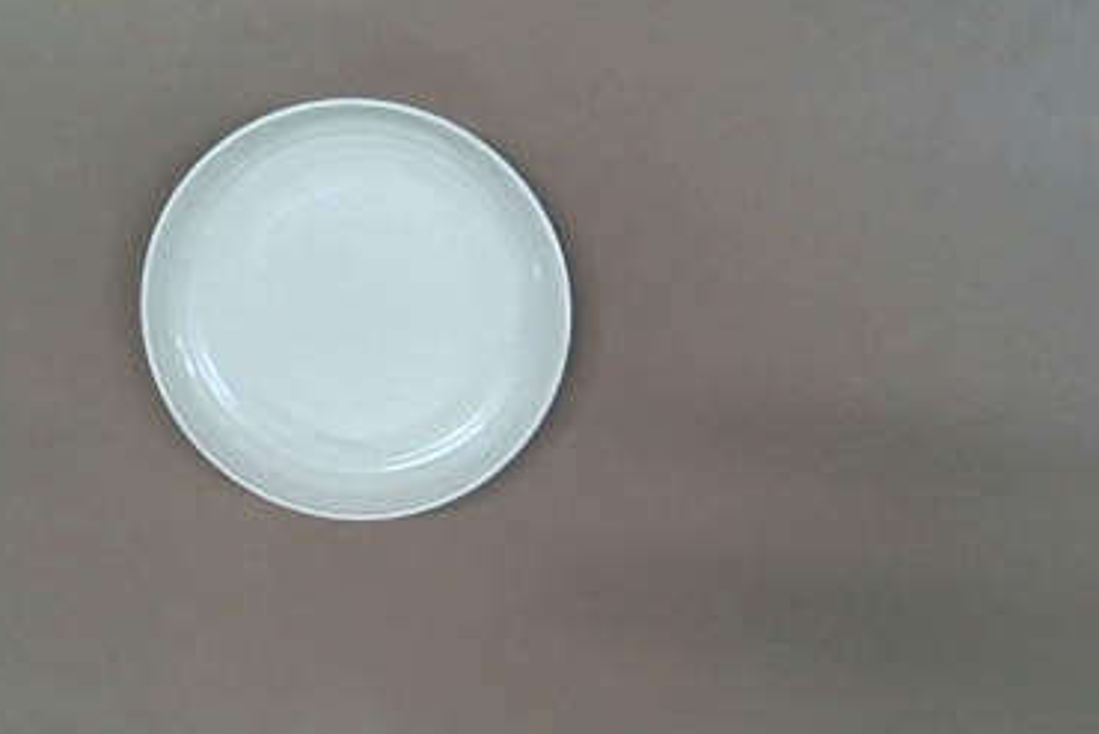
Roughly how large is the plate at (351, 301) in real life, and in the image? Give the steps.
Physical span ~ 19.8 cm
Opposite edges: (141, 309), (568, 309)
Apparent span = 568 - 141 = 427 px
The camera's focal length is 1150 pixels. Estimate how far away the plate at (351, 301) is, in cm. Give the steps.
Distance = focal length * physical span / apparent span = 1150 * 19.8 / 427 = 53.3 cm
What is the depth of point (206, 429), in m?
0.55
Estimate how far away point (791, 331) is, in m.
0.56
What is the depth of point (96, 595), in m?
0.59
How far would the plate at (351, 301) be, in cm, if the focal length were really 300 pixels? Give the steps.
Distance = focal length * physical span / apparent span = 300 * 19.8 / 427 = 13.9 cm
